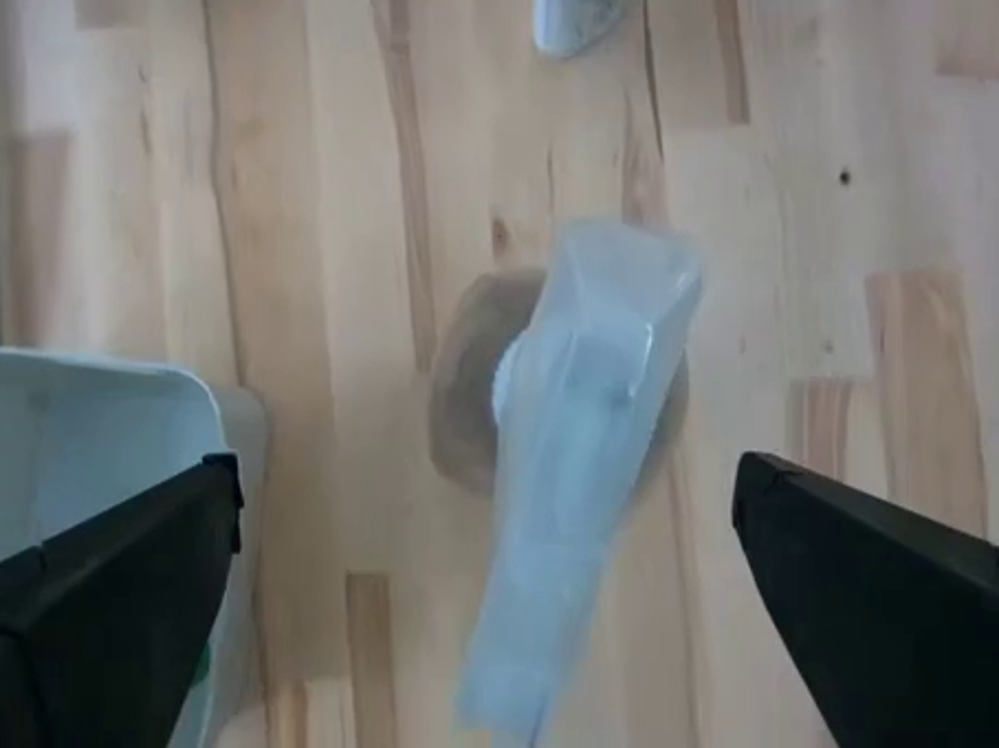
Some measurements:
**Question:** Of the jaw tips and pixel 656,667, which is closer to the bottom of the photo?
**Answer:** pixel 656,667

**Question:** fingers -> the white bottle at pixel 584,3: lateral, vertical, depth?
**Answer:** right 6.1 cm, then up 9.7 cm, then forward 26.3 cm

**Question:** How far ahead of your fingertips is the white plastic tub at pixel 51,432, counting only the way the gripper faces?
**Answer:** 24.8 cm

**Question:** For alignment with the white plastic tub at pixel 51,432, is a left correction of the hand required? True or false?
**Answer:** true

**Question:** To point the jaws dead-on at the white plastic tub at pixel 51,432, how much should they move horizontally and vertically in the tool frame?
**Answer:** left 21.3 cm, then down 11.2 cm

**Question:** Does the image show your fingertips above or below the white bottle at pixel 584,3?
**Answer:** below

